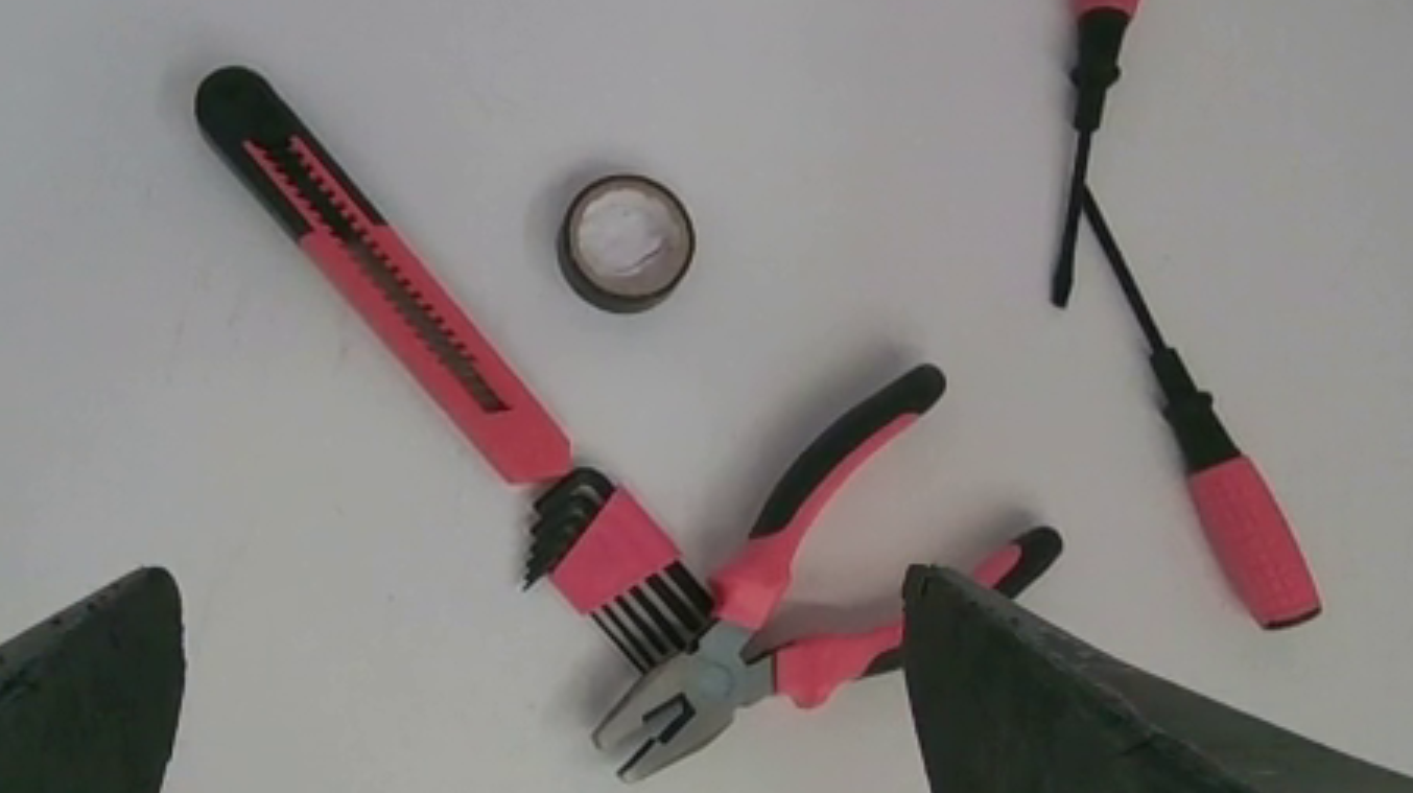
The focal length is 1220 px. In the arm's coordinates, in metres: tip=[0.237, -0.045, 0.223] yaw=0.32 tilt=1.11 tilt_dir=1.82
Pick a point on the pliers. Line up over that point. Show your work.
Pliers: at (690, 700)
Going straight down, the gripper lands at: (441, 681)
Error right in the picture ≈ 0.071 m
Error up in the picture ≈ -0.007 m
Picture right, in the arm's axes = (cos(yaw), sin(yaw)) = (cos(0.32), sin(0.32)) = (0.949, 0.315)
Picture up, in the arm's axes = (-sin(yaw), cos(yaw)) = (-0.315, 0.949)
Move = error right · picture right + error up · picture up = 0.071 · (0.949, 0.315) + (-0.007) · (-0.315, 0.949) = (0.070, 0.016) m
Goal = tip + move = (0.237, -0.045) + (0.070, 0.016) = (0.307, -0.029) m
Length of the move = √(0.070² + 0.016²) = 0.072 m
Lined up before moving (within 0.02 m)? 0.072 ≥ 0.02, so no
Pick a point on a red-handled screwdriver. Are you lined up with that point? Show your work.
Red-handled screwdriver: at (1248, 531)
Going straight down, the gripper lands at: (441, 681)
Error right in the picture ≈ 0.257 m
Error up in the picture ≈ 0.047 m
Picture right, in the arm's axes = (cos(yaw), sin(yaw)) = (cos(0.32), sin(0.32)) = (0.949, 0.315)
Picture up, in the arm's axes = (-sin(yaw), cos(yaw)) = (-0.315, 0.949)
Move = error right · picture right + error up · picture up = 0.257 · (0.949, 0.315) + 0.047 · (-0.315, 0.949) = (0.229, 0.126) m
Goal = tip + move = (0.237, -0.045) + (0.229, 0.126) = (0.466, 0.081) m
Length of the move = √(0.229² + 0.126²) = 0.261 m
Lined up (within 0.02 m)? 0.261 ≥ 0.02, so no
